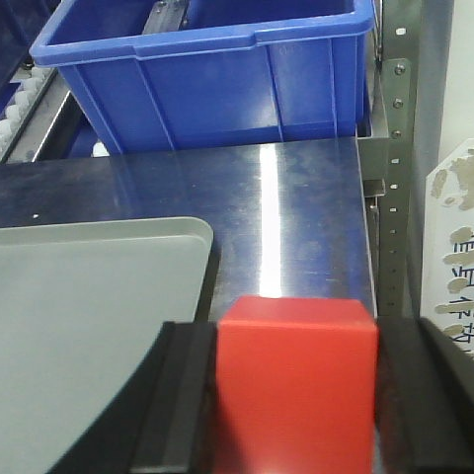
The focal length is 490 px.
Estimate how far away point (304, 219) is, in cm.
46.5
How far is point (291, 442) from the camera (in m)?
0.101
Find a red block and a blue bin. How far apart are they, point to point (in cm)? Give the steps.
Red block: at (295, 374), depth ~ 9.9 cm
Blue bin: at (258, 71), depth ~ 50.9 cm
Offset across the image ~ 19.0 cm
Depth offset = 50.9 - 9.9 = 41.0 cm
Straight-line distance = sqrt(offset across the image**2 + depth offset**2) = sqrt(19.0**2 + 41.0**2) = 45.2 cm
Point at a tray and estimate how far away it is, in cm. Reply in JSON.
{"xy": [75, 296], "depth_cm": 42.5}
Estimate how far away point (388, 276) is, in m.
0.923
